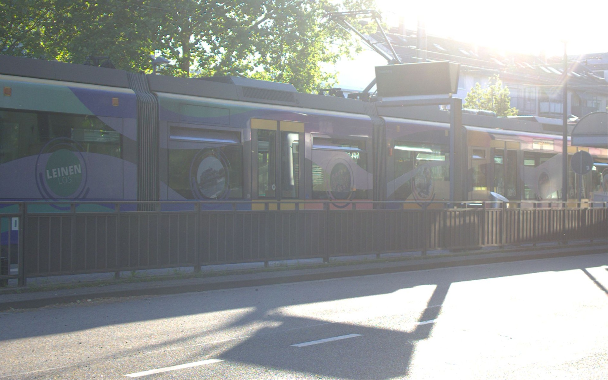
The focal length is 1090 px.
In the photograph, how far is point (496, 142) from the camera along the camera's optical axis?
85.8ft

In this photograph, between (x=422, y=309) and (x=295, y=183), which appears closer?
(x=422, y=309)

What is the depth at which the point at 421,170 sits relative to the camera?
23469 millimetres

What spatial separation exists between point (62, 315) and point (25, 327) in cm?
102

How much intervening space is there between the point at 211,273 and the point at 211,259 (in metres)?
0.19

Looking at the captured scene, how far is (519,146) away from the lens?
27.1 meters

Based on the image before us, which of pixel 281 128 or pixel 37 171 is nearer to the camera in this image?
pixel 37 171

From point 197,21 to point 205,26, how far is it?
353mm

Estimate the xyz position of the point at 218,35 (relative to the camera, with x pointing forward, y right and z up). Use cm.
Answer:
(3713, -286, 512)

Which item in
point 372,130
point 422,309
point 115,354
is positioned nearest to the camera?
point 115,354

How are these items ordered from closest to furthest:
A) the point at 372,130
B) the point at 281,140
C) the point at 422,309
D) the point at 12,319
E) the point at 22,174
the point at 12,319 < the point at 422,309 < the point at 22,174 < the point at 281,140 < the point at 372,130

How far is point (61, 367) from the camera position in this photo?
8.59 metres

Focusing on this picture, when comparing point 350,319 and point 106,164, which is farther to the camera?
point 106,164

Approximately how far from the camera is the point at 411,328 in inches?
438

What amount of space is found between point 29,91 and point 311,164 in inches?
259

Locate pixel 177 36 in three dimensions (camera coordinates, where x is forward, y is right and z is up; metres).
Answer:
(35.80, -4.10, 4.91)

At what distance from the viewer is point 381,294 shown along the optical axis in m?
14.3

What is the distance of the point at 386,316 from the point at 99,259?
11.8 feet

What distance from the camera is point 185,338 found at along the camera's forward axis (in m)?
10.3

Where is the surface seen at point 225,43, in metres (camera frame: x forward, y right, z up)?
(37.06, -2.59, 4.82)

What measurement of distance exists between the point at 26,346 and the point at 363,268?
7994 mm

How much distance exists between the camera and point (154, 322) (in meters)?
11.1

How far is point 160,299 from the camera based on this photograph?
12987 mm
